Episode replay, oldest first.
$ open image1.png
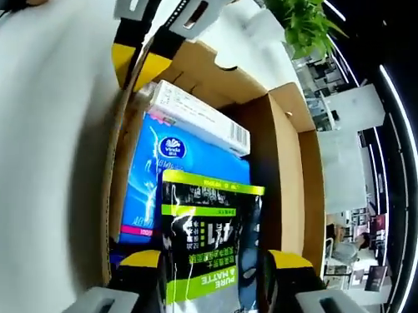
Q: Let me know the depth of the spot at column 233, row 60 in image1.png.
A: approx. 37.4cm
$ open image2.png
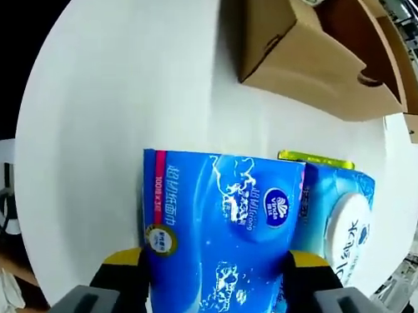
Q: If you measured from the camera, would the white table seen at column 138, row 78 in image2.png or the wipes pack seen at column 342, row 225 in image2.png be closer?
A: the wipes pack
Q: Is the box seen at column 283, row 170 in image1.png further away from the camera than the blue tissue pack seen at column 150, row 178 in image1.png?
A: yes
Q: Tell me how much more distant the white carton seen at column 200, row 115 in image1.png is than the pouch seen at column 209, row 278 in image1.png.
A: approx. 3.8cm
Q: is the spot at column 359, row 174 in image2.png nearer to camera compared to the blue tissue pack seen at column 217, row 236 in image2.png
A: no
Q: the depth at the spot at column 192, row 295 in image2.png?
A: approx. 7.3cm
